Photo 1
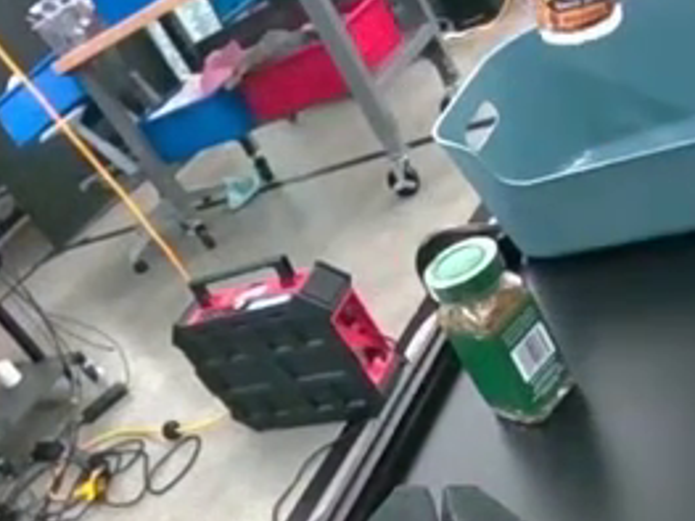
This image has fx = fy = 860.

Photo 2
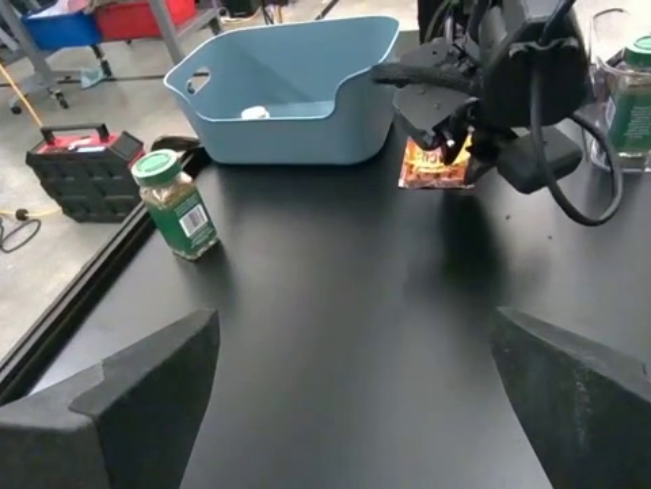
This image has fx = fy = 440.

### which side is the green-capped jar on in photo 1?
Right

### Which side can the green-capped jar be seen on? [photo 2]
Left

